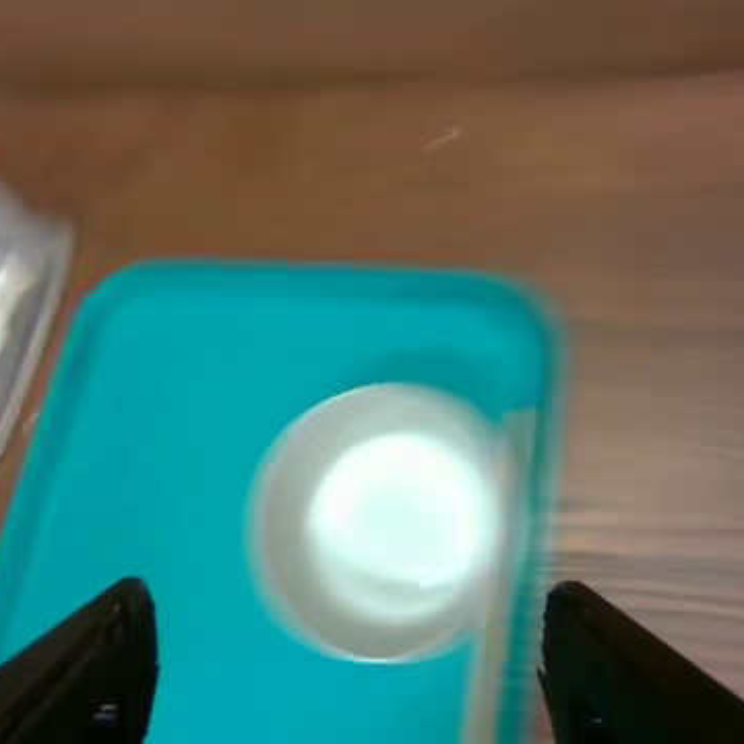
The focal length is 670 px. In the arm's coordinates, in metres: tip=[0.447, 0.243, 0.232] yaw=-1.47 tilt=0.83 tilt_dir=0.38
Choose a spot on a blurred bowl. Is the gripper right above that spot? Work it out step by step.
Blurred bowl: pixel (383, 523)
Where the gripper would land: (495, 620)
Gap right in the picture ≈ -0.048 m
Gap up in the picture ≈ 0.042 m
Picture right, in the arm's axes = (cos(yaw), sin(yaw)) = (cos(-1.47), sin(-1.47)) = (0.101, -0.995)
Picture up, in the arm's axes = (-sin(yaw), cos(yaw)) = (0.995, 0.101)
Move = gap right * picture right + gap up * picture up = -0.048 * (0.101, -0.995) + 0.042 * (0.995, 0.101) = (0.037, 0.052) m
Goal = tip + move = (0.447, 0.243) + (0.037, 0.052) = (0.484, 0.295) m
Distance to move = sqrt(0.037^2 + 0.052^2) = 0.064 m
Lined up (within 0.02 m)? 0.064 >= 0.02, so no
